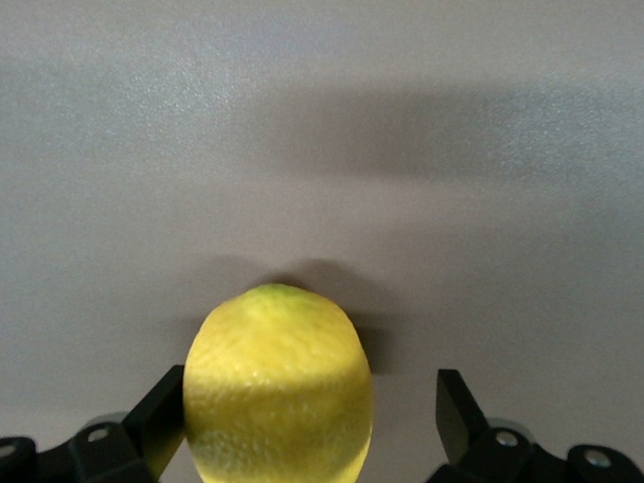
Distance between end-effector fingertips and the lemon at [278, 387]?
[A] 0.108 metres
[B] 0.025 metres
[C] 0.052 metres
[C]
